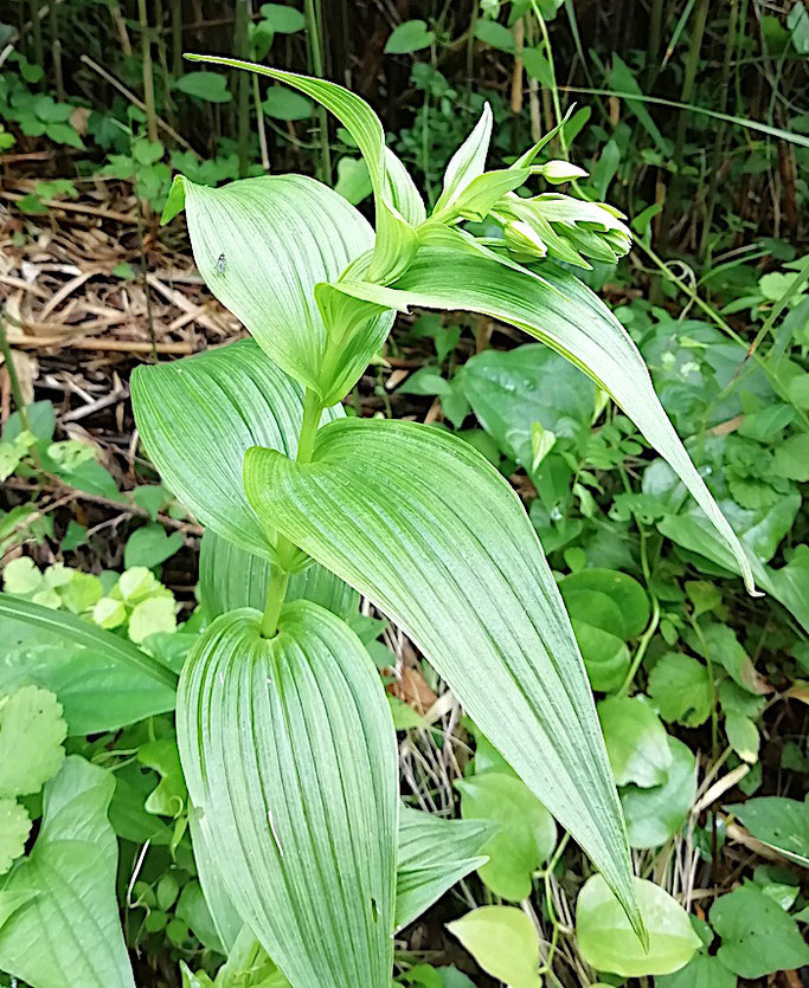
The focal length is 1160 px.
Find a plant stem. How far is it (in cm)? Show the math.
Position in the image: (283, 542)
Endpoints: (267, 637), (314, 393)
Size in the image = √((314 - 267)² + (637 - 393)²) = 248 px
Physical size ≈ 6.0 cm
Depth = focal length · physical size / size in the image = 1160 · 6.0 / 248 = 28.1 cm
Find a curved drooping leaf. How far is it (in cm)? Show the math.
Position in the image: (458, 600)
Endpoints: (327, 426), (636, 912)
Size in the image = √((636 - 327)² + (912 - 426)²) = 576 px
Physical size ≈ 11.0 cm
Depth = focal length · physical size / size in the image = 1160 · 11.0 / 576 = 22.2 cm
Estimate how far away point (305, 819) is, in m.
0.248
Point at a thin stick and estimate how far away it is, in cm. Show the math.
Position in the image: (140, 105)
Endpoints: (83, 55), (203, 160)
Size in the image = √((203 - 83)² + (160 - 55)²) = 159 px
Physical size ≈ 8.2 cm
Depth = focal length · physical size / size in the image = 1160 · 8.2 / 159 = 59.8 cm
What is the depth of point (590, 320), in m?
0.228
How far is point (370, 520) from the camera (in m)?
0.229
